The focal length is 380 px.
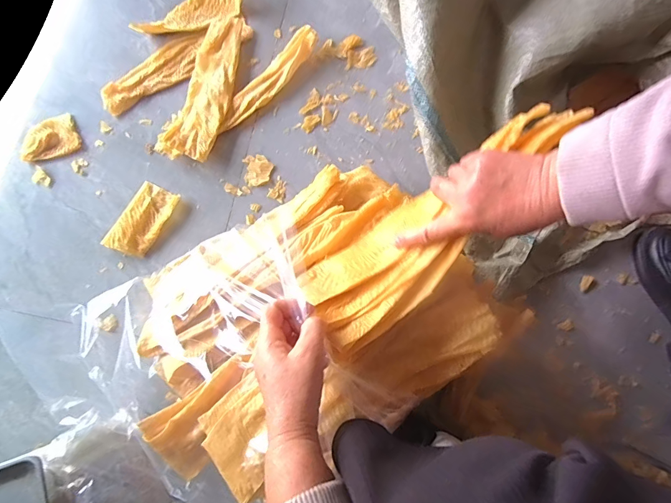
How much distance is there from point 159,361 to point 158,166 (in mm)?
338

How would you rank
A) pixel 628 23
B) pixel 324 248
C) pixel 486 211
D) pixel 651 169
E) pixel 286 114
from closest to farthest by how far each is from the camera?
pixel 651 169
pixel 486 211
pixel 324 248
pixel 628 23
pixel 286 114

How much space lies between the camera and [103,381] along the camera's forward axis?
51.1 centimetres

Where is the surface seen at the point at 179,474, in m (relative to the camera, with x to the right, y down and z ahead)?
(-0.194, 0.278, 0.473)

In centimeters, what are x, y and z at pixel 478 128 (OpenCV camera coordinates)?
(24.0, -20.7, 63.8)

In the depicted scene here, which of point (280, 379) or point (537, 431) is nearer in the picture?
point (280, 379)

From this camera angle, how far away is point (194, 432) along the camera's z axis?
1.464ft

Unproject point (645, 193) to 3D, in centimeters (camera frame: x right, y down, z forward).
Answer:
(22.1, -4.1, 26.9)

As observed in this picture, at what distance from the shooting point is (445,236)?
0.369 metres

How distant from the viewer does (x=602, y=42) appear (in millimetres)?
530

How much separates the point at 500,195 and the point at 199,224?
0.472 m

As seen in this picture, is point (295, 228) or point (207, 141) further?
point (207, 141)

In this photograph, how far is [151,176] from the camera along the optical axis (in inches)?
25.41

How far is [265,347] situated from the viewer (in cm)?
33.3

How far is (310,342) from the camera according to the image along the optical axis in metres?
0.327

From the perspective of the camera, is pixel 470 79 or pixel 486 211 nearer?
pixel 486 211

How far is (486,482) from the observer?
6.68 inches

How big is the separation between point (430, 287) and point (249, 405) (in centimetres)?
24.1

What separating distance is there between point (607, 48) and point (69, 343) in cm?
86.8

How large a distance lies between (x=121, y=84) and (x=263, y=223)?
0.402m

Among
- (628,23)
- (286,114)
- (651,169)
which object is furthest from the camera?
(286,114)

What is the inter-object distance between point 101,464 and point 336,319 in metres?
0.363

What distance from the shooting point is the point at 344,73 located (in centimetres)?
69.7
